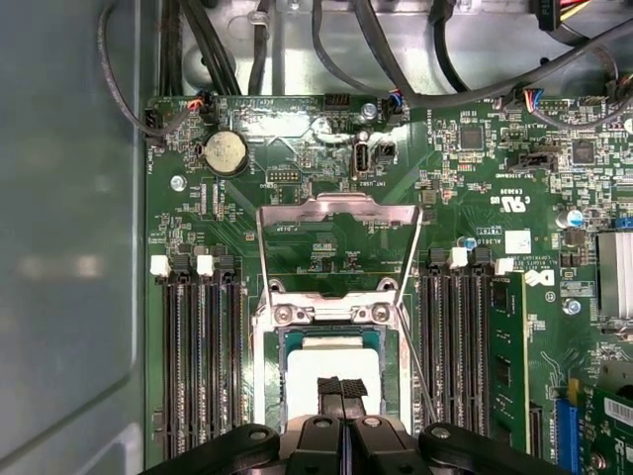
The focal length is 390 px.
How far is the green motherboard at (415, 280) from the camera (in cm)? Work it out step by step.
Physical span ≈ 22.5 cm
Edge pixels: (146, 280), (599, 280)
Span in the image = 599 - 146 = 453 px
Depth = focal length · physical span / span in the image = 390 · 22.5 / 453 = 19.4 cm
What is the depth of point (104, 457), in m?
0.156
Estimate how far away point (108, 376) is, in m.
0.159
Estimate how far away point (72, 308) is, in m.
0.136
